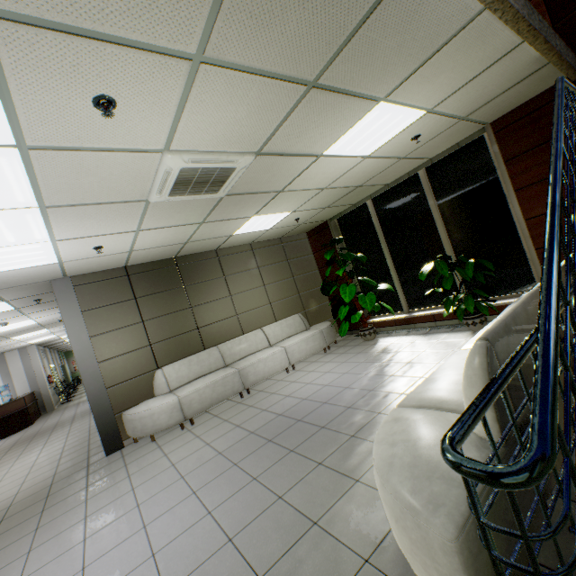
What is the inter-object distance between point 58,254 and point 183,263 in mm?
2548

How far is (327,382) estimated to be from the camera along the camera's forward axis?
16.7 ft

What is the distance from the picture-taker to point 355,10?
1.86m

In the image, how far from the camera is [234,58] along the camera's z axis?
6.26 ft

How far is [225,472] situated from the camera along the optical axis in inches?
129

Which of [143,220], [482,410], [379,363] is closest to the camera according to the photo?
[482,410]

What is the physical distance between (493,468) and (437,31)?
2992 mm

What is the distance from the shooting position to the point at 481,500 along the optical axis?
1249 mm

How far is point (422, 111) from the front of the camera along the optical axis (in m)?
3.54

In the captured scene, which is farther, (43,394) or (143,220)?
(43,394)

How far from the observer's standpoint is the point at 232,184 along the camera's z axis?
3.69m

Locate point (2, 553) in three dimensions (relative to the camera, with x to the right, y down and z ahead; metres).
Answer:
(-3.13, 2.91, 3.15)

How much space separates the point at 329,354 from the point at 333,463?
4202mm

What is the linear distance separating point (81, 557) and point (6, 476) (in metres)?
5.18

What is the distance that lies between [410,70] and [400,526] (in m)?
3.46

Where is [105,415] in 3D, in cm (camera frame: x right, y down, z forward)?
(-328, 229, 519)

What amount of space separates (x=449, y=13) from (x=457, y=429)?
2835mm

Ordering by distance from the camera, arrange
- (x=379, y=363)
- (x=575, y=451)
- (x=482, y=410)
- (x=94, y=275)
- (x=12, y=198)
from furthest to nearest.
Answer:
1. (x=94, y=275)
2. (x=379, y=363)
3. (x=12, y=198)
4. (x=482, y=410)
5. (x=575, y=451)

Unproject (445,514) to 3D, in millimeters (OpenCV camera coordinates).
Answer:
(668, 957, 1218)

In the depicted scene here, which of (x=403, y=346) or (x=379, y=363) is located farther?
(x=403, y=346)

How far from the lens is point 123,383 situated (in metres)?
5.46

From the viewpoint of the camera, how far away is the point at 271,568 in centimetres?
192
